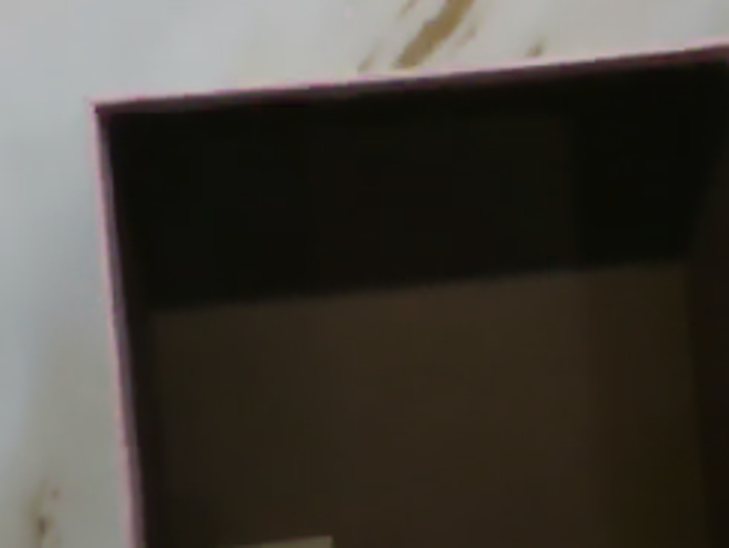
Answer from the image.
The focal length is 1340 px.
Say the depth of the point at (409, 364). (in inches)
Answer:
About 13.7 in
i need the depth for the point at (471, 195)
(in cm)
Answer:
About 35.0 cm
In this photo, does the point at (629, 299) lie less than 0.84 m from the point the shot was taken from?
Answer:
Yes
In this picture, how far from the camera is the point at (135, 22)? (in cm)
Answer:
About 34.8 cm
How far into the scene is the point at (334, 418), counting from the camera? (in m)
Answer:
About 0.348 m
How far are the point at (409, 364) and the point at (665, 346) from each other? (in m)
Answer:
About 0.067 m
